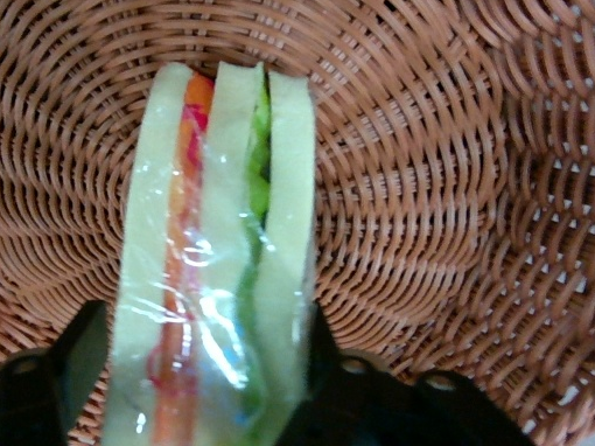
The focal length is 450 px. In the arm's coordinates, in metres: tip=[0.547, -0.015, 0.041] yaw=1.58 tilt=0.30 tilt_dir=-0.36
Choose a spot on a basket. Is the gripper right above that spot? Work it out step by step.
Basket: pixel (422, 119)
Spot straight below the gripper: (216, 270)
Gap right in the picture ≈ 0.072 m
Gap up in the picture ≈ 0.067 m
Picture right, in the arm's axes = (cos(yaw), sin(yaw)) = (cos(1.58), sin(1.58)) = (-0.009, 1.000)
Picture up, in the arm's axes = (-sin(yaw), cos(yaw)) = (-1.000, -0.009)
Move = gap right × picture right + gap up × picture up = 0.072 × (-0.009, 1.000) + 0.067 × (-1.000, -0.009) = (-0.068, 0.071) m
Goal = tip + move = (0.547, -0.015) + (-0.068, 0.071) = (0.479, 0.056) m
Length of the move = √((-0.068)² + 0.071²) = 0.098 m
Lined up (within 0.02 m)? 0.098 ≥ 0.02, so no
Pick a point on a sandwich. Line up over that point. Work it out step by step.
Sandwich: pixel (212, 271)
Spot straight below the gripper: (216, 270)
Gap right in the picture ≈ 0.008 m
Gap up in the picture ≈ 0.041 m
Picture right, in the arm's axes = (cos(yaw), sin(yaw)) = (cos(1.58), sin(1.58)) = (-0.009, 1.000)
Picture up, in the arm's axes = (-sin(yaw), cos(yaw)) = (-1.000, -0.009)
Move = gap right × picture right + gap up × picture up = 0.008 × (-0.009, 1.000) + 0.041 × (-1.000, -0.009) = (-0.041, 0.008) m
Goal = tip + move = (0.547, -0.015) + (-0.041, 0.008) = (0.506, -0.007) m
Length of the move = √((-0.041)² + 0.008²) = 0.042 m
Lined up before the move (within 0.02 m)? 0.042 ≥ 0.02, so no
